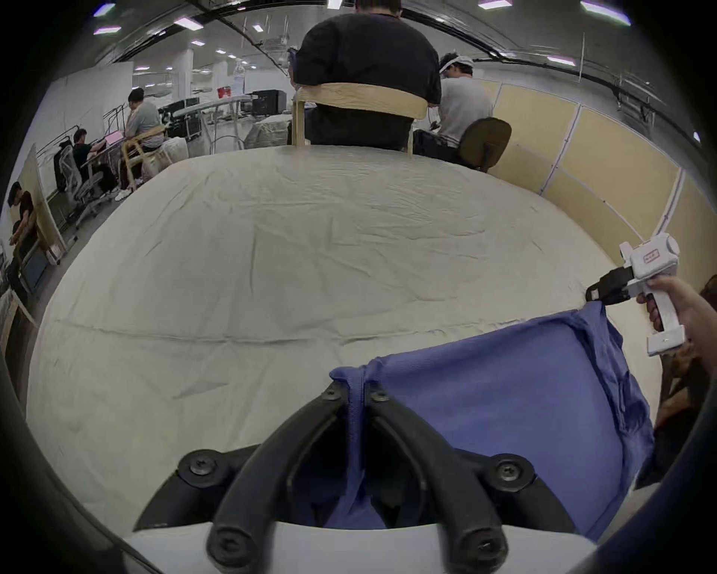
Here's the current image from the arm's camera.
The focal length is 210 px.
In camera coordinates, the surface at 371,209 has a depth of 32 cm.
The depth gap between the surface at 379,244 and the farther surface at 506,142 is 71 cm.
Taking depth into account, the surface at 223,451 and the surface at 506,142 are 176 cm apart.
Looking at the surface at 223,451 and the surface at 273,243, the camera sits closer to the surface at 223,451.
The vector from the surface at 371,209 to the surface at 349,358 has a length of 24 cm.
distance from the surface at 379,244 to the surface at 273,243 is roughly 13 cm
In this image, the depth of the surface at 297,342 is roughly 16 cm.
